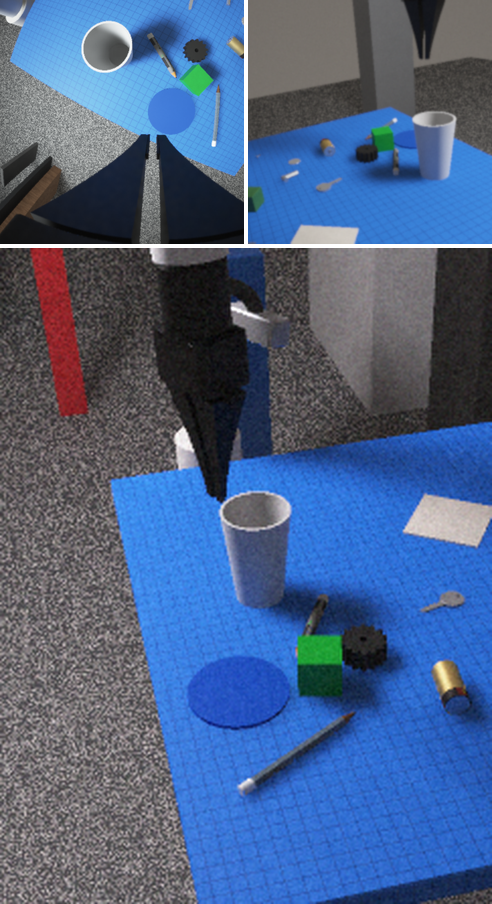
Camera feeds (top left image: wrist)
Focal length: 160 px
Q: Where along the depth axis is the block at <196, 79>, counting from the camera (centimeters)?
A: roughly 26 cm
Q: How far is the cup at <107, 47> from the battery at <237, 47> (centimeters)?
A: roughly 27 cm
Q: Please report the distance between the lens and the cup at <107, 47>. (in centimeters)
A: roughly 29 cm
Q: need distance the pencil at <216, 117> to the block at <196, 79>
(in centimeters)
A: roughly 11 cm
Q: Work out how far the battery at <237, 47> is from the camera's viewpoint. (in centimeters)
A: roughly 24 cm
